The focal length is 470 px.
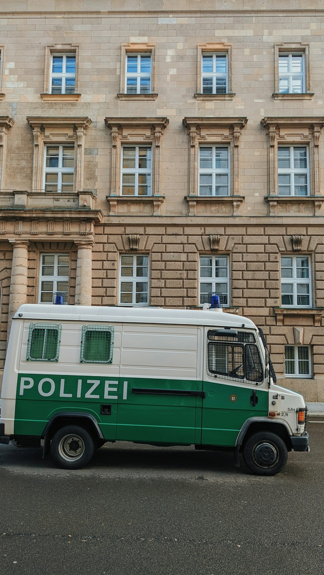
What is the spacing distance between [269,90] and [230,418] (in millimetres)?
15866

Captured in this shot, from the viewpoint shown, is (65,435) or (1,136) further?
(1,136)

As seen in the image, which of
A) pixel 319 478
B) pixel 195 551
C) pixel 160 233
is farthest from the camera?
pixel 160 233

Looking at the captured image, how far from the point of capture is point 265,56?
1964 centimetres

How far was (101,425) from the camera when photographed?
313 inches

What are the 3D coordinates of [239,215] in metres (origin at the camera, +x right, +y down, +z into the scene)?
(3.08, -2.87, 18.75)

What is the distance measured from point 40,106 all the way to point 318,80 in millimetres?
11573

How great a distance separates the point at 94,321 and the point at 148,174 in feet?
40.5

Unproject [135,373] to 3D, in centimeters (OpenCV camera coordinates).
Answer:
(-45, 147, 808)

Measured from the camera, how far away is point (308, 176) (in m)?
19.0

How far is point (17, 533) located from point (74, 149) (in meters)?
16.8

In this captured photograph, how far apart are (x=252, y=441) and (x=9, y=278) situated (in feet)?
44.1

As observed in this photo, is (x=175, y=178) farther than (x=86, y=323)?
Yes

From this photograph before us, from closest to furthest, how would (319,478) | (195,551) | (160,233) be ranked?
(195,551)
(319,478)
(160,233)

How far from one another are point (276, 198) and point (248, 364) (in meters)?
12.0

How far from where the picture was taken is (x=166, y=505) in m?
6.27

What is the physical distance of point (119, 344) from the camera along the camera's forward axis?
818 cm

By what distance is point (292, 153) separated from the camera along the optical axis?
19289 millimetres

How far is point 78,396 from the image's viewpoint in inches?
317

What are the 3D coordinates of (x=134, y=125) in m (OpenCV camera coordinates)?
(-1.11, -6.60, 19.19)

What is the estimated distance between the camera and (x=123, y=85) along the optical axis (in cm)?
1975

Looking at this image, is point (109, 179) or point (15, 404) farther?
point (109, 179)

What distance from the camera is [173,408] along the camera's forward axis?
792 centimetres
